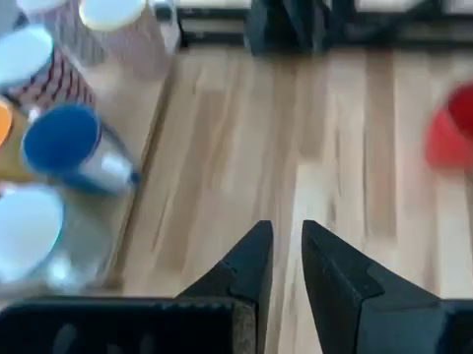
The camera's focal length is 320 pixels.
Starting from the centre of the picture, which direction leads away from the blue mug, right or left?
A. right
B. left
=> A
If the blue mug were pushed sideways toward the image's middle, would it go right or left?
A. right
B. left
=> A
